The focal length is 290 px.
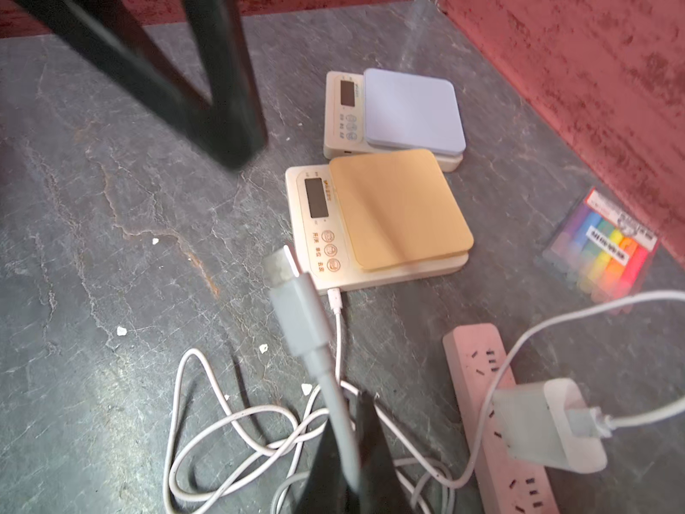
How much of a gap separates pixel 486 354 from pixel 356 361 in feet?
0.37

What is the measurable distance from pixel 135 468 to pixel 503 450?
0.27 metres

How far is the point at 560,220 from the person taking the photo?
36.0cm

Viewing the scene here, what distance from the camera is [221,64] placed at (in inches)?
2.41

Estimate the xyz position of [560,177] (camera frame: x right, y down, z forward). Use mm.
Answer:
(302, -102, 395)

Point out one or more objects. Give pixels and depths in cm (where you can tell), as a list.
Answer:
- white cable [323, 378]
- tan-topped scale [383, 222]: 28.0 cm
- lavender-topped scale [405, 116]: 35.0 cm

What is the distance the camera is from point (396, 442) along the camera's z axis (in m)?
0.23

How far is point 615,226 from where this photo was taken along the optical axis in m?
0.35

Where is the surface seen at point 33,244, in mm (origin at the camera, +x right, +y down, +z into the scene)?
(-276, -10, 259)

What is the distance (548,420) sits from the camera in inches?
7.03

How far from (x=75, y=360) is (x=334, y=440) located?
25.8cm

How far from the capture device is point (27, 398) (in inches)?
8.38

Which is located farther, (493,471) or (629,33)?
(629,33)

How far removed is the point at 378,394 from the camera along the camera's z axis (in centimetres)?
24.7

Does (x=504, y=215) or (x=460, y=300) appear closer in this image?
(x=460, y=300)

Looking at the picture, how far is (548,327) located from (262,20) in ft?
1.83

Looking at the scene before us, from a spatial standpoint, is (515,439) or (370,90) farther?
(370,90)

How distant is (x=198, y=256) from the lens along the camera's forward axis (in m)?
0.28
